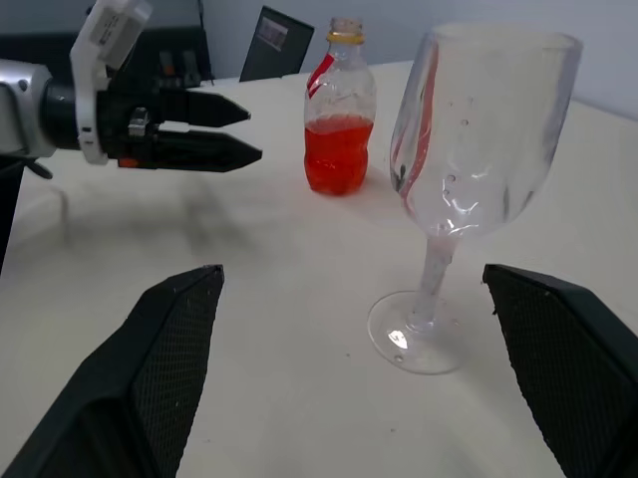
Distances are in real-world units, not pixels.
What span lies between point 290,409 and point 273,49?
885 millimetres

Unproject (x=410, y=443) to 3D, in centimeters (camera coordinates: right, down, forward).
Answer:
(4.9, 10.4, 20.0)

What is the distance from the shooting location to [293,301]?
27.7cm

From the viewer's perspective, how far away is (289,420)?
0.681 ft

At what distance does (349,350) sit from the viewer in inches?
9.69

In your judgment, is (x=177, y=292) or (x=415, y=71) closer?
(x=177, y=292)

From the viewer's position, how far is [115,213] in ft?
1.179

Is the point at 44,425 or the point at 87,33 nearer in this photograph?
the point at 44,425

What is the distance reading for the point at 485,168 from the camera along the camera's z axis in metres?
0.161

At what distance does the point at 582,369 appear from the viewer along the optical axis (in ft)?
0.220

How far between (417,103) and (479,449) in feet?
0.562

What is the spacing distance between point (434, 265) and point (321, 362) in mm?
89

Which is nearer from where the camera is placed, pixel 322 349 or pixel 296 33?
pixel 322 349

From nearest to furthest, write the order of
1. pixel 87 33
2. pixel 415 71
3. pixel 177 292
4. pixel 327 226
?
pixel 177 292 → pixel 415 71 → pixel 87 33 → pixel 327 226

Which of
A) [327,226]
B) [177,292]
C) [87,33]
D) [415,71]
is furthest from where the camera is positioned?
[327,226]

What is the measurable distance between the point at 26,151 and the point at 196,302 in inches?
11.03

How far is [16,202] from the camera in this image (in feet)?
1.217

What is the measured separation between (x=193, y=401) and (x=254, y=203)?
1.017 ft

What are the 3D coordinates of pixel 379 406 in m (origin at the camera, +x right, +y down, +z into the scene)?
(0.036, 0.092, 0.216)

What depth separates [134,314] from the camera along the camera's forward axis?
0.232 ft

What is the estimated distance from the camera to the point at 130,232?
13.25 inches

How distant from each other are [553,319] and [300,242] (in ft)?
0.868

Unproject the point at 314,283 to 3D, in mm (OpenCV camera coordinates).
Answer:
(0, 33, 293)
